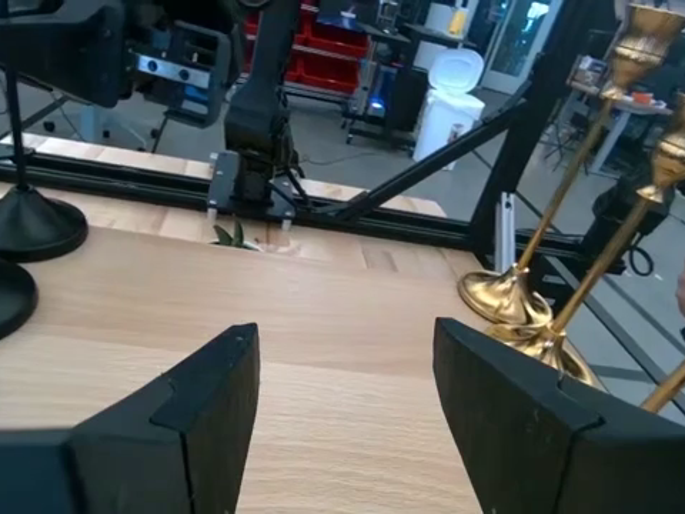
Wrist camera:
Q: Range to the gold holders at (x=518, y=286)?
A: 33.2 cm.
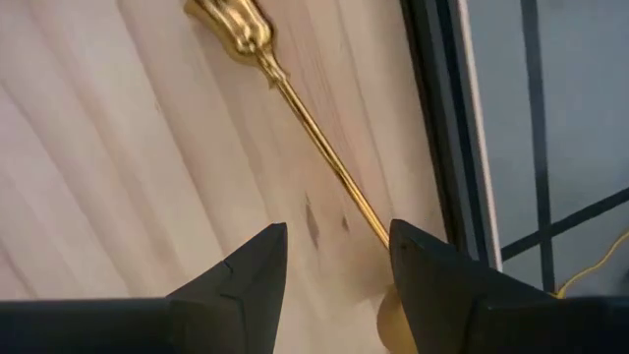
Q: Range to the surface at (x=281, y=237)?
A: 8.9 cm.
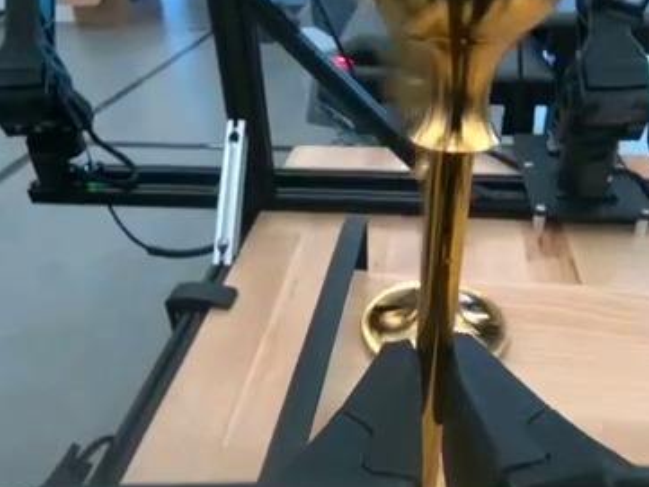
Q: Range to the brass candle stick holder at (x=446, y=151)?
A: 8.8 cm.
